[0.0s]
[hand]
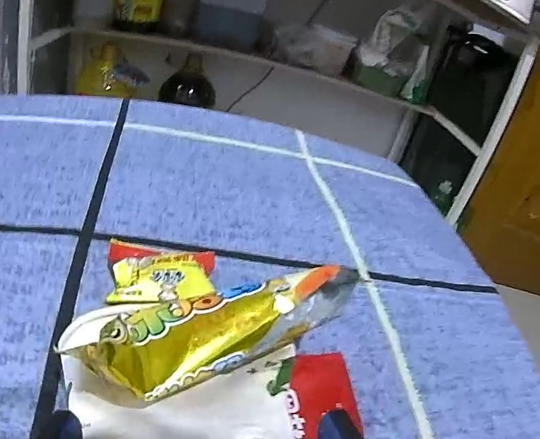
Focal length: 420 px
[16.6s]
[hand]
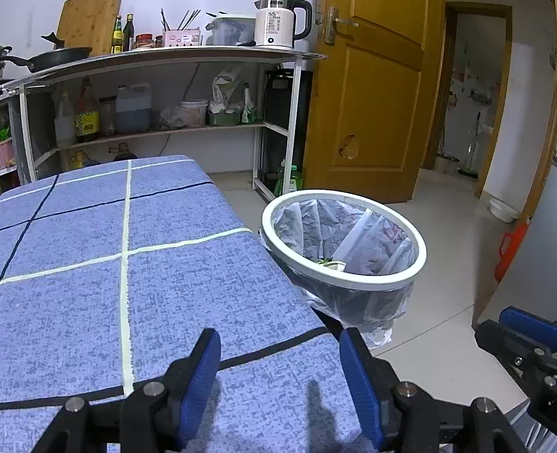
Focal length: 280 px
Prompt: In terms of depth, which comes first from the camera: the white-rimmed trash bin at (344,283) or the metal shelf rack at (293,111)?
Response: The white-rimmed trash bin

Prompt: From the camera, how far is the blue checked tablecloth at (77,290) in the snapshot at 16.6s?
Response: 20.1 cm

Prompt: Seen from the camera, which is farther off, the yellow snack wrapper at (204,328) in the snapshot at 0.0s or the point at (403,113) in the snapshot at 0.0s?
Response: The point at (403,113) in the snapshot at 0.0s

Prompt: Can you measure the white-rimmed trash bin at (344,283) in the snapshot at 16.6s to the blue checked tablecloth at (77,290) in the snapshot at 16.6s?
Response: 27.1 cm

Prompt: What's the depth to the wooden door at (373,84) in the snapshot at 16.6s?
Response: 116.1 cm

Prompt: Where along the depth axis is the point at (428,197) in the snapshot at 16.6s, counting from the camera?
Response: 180.0 cm

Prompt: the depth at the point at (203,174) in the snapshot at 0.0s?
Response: 29.7 cm

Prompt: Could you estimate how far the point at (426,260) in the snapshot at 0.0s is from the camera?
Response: 29.8 cm

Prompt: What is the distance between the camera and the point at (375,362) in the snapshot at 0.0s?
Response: 19.6 cm

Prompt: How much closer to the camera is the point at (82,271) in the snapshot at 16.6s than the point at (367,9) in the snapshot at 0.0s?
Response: 86.1 cm

